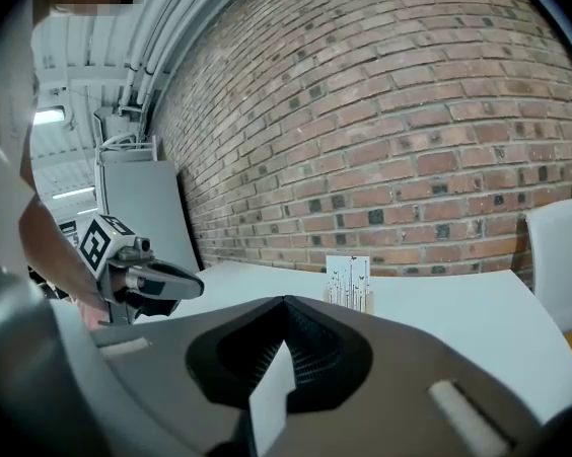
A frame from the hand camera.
How far is the spot at pixel (x=384, y=145) from where the picture was taken, in cm? Format: JSON
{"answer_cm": 26.5}

How far is the spot at pixel (x=335, y=138) from where the picture was taken, in cm? Format: JSON
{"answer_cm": 31.6}

How far is the spot at pixel (x=157, y=240) from where the picture was taken, in cm? Format: JSON
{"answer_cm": 91.1}

How far is the spot at pixel (x=280, y=270) from where the picture was taken, in cm? Format: JSON
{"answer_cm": 54.8}

How far is the spot at pixel (x=238, y=214) from where the picture was taken, in cm? Format: JSON
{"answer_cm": 58.0}

How far is the spot at pixel (x=182, y=247) from where the picture was taken, in cm? Format: JSON
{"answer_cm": 103.7}

What's the depth to the spot at pixel (x=275, y=174), in cm? Format: JSON
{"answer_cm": 43.7}

